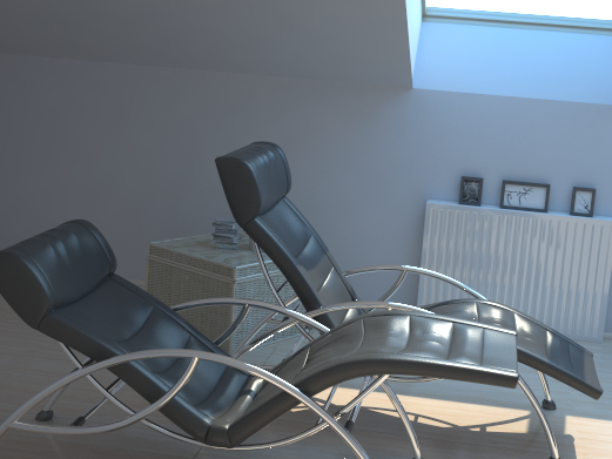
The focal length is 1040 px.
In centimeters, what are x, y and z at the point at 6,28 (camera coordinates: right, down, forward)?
(-190, -128, 671)

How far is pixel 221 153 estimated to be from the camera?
694 cm

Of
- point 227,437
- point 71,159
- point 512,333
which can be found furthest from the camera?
point 71,159

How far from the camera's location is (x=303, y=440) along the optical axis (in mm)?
4740

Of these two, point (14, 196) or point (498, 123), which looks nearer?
point (498, 123)

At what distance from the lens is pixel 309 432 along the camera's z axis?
151 inches

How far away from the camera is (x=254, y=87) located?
6820 mm

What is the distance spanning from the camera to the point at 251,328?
598 cm

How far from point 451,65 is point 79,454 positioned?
3.53m

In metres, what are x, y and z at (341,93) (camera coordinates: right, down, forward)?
(0.23, -0.88, 6.72)

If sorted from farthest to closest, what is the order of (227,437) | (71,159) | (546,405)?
(71,159) > (546,405) > (227,437)

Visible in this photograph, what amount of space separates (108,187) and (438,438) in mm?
3255

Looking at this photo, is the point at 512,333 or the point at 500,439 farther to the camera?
the point at 500,439

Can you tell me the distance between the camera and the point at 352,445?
373 cm

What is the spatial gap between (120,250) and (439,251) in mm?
2198

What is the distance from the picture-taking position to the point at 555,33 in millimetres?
6639

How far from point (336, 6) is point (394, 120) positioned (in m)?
1.14

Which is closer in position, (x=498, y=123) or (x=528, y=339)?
(x=528, y=339)

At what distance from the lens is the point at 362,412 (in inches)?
202

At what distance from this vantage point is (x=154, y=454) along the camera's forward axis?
14.7 feet

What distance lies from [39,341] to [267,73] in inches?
87.5

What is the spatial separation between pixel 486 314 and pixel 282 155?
51.1 inches

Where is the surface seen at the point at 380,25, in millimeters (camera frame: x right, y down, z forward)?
(421, -1160, 5895)
